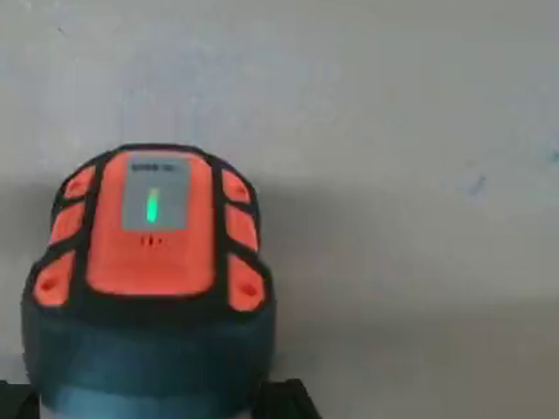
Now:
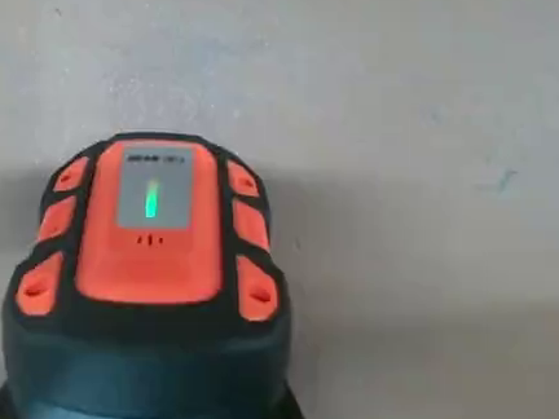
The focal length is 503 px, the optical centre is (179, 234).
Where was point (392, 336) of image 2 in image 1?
[376, 334]
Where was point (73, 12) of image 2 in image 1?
[79, 31]
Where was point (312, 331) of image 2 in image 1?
[300, 328]
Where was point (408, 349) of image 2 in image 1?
[391, 347]
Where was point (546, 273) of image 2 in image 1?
[521, 276]
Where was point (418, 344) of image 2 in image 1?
[400, 342]
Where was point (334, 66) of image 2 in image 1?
[321, 82]
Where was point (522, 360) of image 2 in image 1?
[499, 358]
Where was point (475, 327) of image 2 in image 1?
[454, 326]
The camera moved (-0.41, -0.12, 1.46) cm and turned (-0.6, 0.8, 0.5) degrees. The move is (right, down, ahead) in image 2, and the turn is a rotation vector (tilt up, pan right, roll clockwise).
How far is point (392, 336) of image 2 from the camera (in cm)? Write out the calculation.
Match in image 1: (376, 334)
Lens distortion: small
Corrected for the turn = (376, 334) rotated by (0.6, -0.8, -0.5) degrees = (368, 326)
Parallax in x = 368 - 392 = -24 px
Pixels from centre = 368 - 179 = 189 px
Depth = (focal length * move right - pixels from centre * move ahead) / parallax = (503 * (-0.41) - 189 * 1.46) / (-24) = (-206.23 - 275.94) / (-24) = -482.17 / (-24) = 20.1 cm
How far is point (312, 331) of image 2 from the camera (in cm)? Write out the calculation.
Match in image 1: (300, 328)
Lens distortion: small
Corrected for the turn = (300, 328) rotated by (0.6, -0.8, -0.5) degrees = (293, 321)
Parallax in x = 293 - 312 = -19 px
Pixels from centre = 293 - 179 = 114 px
Depth = (focal length * move right - pixels from centre * move ahead) / parallax = (503 * (-0.41) - 114 * 1.46) / (-19) = (-206.23 - 166.44) / (-19) = -372.67 / (-19) = 19.6 cm
